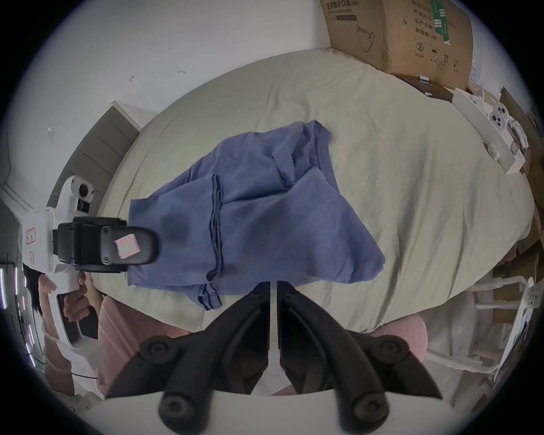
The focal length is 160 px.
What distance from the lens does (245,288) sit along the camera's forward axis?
163 mm

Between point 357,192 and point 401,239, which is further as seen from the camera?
point 357,192

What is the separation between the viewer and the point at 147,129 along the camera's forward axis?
73.8 centimetres

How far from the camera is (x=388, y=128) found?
203mm

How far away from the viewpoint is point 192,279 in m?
0.184

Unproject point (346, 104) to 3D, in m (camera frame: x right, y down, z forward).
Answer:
(0.154, -0.233, 0.253)

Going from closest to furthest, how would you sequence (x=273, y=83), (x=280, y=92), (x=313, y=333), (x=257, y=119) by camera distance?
(x=313, y=333) → (x=257, y=119) → (x=280, y=92) → (x=273, y=83)

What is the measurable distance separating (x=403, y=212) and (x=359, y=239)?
0.267 ft

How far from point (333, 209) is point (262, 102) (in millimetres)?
347

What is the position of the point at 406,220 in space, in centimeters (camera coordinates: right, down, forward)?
(15.8, 0.3, 14.6)

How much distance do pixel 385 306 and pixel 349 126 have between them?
0.270 metres

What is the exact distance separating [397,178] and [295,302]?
0.203 meters

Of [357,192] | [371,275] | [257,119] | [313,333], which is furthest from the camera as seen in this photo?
[257,119]

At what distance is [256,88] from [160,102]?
948 millimetres

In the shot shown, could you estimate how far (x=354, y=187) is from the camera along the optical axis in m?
0.183

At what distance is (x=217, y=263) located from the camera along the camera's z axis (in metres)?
0.180

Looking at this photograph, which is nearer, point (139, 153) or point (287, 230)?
point (287, 230)

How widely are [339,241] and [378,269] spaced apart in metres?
0.046

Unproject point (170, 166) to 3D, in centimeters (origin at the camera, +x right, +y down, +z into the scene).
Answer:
(-25.6, -13.1, 34.4)

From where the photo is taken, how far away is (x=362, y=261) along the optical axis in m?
0.127

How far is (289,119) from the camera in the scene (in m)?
0.271

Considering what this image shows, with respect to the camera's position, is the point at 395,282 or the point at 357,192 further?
the point at 357,192

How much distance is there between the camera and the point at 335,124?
0.773ft
